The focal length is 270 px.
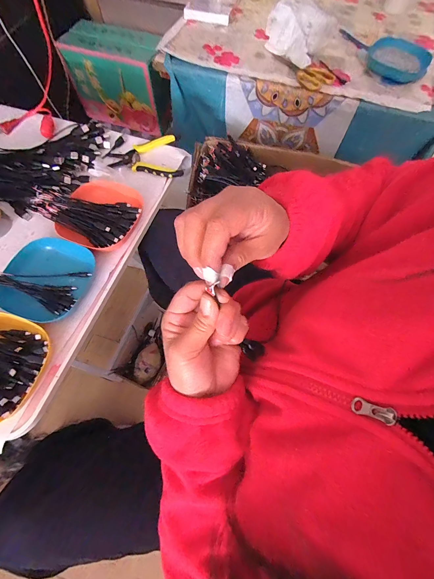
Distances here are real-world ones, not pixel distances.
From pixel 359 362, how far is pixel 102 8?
4.084 ft

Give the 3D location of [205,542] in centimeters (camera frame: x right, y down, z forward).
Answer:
(-0.9, 21.4, 22.4)

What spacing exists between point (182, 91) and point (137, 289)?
61.8cm

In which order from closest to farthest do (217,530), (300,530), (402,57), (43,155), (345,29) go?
(300,530)
(217,530)
(43,155)
(402,57)
(345,29)

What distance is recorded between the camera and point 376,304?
201 mm

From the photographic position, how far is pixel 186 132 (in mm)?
809

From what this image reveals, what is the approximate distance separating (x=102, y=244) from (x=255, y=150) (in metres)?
0.481

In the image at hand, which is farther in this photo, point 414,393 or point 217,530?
point 217,530

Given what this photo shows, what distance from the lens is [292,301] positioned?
0.343 m

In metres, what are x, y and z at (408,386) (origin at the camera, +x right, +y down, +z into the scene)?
(0.122, 0.062, 0.169)

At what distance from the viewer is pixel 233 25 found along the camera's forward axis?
741 mm

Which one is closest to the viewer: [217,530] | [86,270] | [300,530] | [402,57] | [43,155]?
[300,530]

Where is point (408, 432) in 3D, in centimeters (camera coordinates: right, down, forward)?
(11.6, 8.6, 16.0)

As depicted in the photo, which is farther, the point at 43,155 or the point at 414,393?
the point at 43,155

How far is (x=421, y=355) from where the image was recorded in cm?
17.0

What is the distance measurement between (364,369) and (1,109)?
2.961 feet

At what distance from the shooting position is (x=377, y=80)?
64.0cm

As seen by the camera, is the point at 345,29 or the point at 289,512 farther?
the point at 345,29

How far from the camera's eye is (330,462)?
0.172 metres

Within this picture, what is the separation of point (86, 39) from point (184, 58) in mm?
395

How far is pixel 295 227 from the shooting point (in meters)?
0.266

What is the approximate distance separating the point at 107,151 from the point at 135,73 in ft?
1.418

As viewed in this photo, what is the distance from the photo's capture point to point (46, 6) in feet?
2.465
